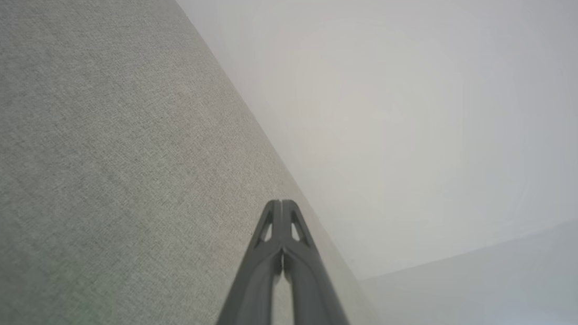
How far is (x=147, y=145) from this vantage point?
0.656 ft

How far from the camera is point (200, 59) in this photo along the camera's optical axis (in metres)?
0.35

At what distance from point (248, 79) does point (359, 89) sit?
24.8cm

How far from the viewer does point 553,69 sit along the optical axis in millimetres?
447

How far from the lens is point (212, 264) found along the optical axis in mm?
203

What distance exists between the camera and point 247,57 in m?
0.56

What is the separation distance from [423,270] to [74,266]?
0.93m

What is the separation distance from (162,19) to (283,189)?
273 mm

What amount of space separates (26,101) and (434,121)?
0.64m

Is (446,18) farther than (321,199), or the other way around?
(321,199)

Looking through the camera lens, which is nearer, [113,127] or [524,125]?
[113,127]

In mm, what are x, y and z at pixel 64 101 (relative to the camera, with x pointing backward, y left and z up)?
(-158, 144, 39)

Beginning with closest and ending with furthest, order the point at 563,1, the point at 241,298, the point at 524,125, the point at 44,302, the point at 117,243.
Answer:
the point at 241,298, the point at 44,302, the point at 117,243, the point at 563,1, the point at 524,125

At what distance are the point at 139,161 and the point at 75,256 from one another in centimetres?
7.6

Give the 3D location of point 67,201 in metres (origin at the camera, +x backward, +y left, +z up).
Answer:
(-0.138, 0.123, -0.022)

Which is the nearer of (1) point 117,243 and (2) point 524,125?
(1) point 117,243

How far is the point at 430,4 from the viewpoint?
42.9 centimetres

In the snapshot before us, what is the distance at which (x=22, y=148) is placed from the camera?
129mm

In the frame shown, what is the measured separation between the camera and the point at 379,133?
606mm

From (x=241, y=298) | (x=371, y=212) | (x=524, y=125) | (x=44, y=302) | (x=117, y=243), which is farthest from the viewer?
(x=371, y=212)

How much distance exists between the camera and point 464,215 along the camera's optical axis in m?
0.69

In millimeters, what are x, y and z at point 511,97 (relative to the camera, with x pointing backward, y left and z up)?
(-492, -433, 126)

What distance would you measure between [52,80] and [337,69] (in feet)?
1.59
